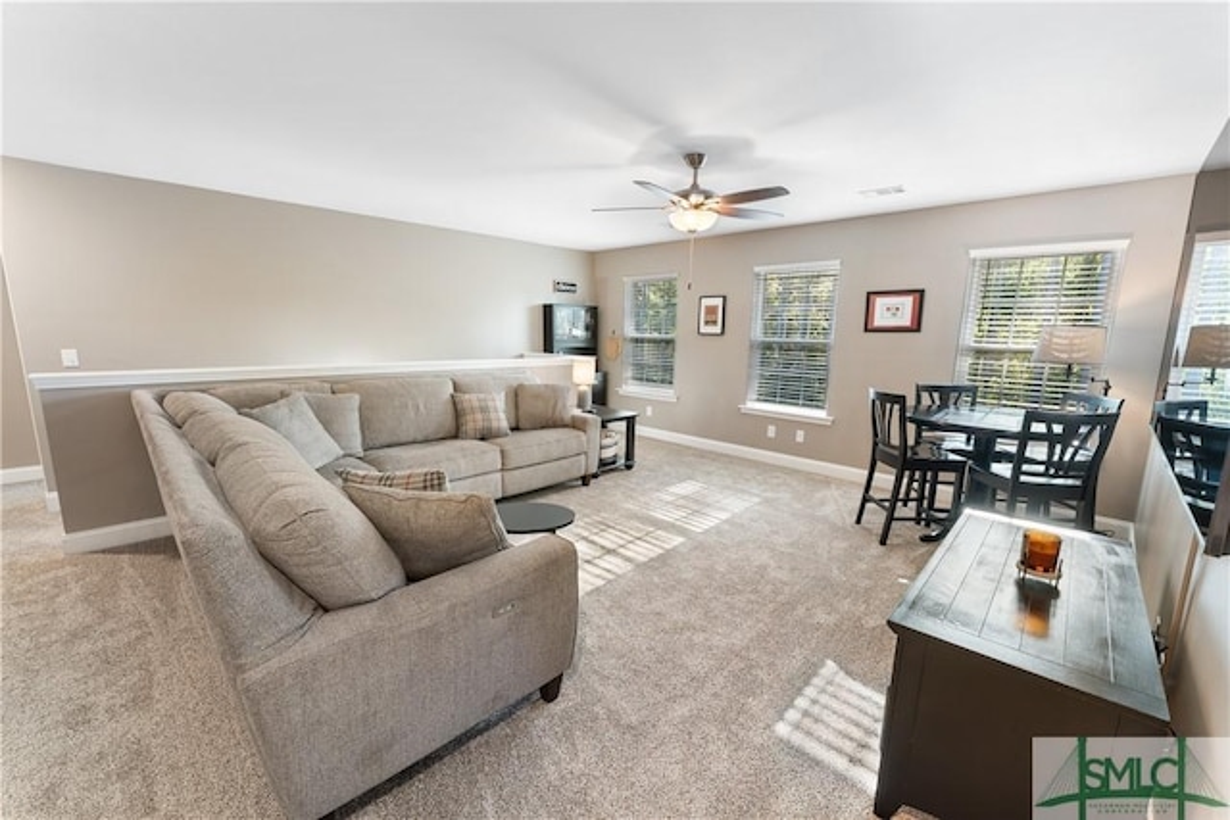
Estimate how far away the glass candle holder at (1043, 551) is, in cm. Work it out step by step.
Edge pixels: (1040, 529), (1040, 573)
Real size ≈ 13.6 cm
Size in pixels = 573 − 529 = 44 px
Focal length ≈ 490 px
Depth = focal length × real size ÷ size in pixels = 490 × 13.6 ÷ 44 = 151.5 cm
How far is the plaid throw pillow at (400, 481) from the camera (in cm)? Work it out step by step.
Edge pixels: (339, 477), (448, 481)
Real size ≈ 37.4 cm
Size in pixels = √((448 − 339)² + (481 − 477)²) = 109 px
Depth = focal length × real size ÷ size in pixels = 490 × 37.4 ÷ 109 = 168.1 cm
